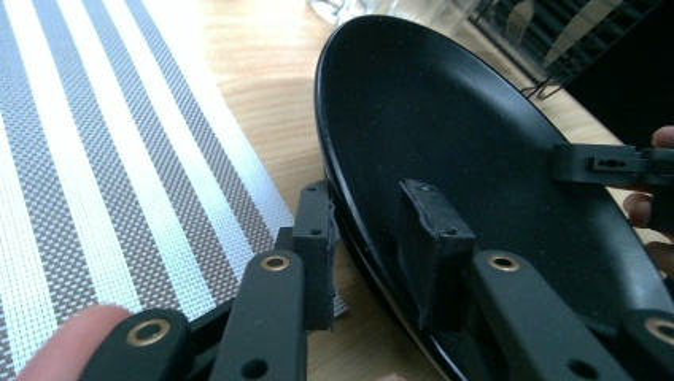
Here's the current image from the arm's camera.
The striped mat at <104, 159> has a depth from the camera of 14.6 cm.
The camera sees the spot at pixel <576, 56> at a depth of 37.6 cm.
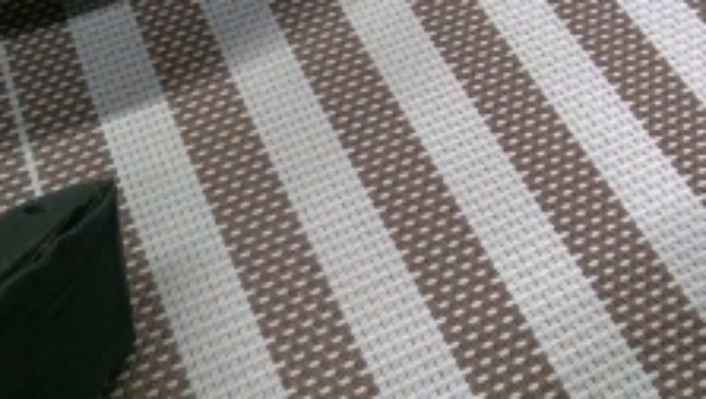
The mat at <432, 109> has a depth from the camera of 11.3 cm.
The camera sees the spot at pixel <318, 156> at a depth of 11.0 cm.
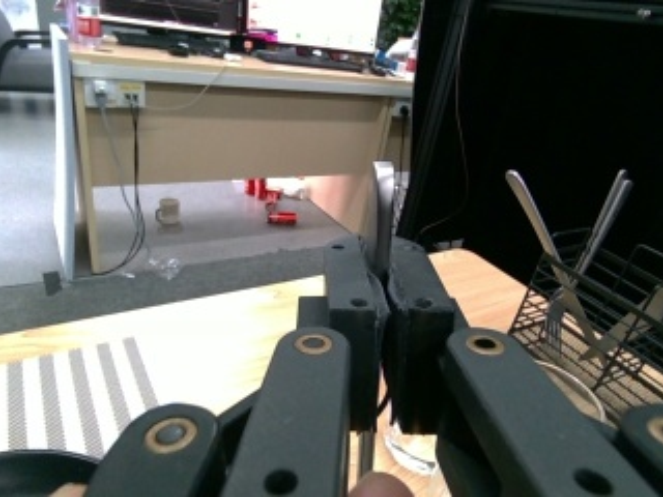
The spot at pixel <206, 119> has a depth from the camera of 153.4 cm.
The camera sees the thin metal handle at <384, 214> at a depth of 9.3 cm.
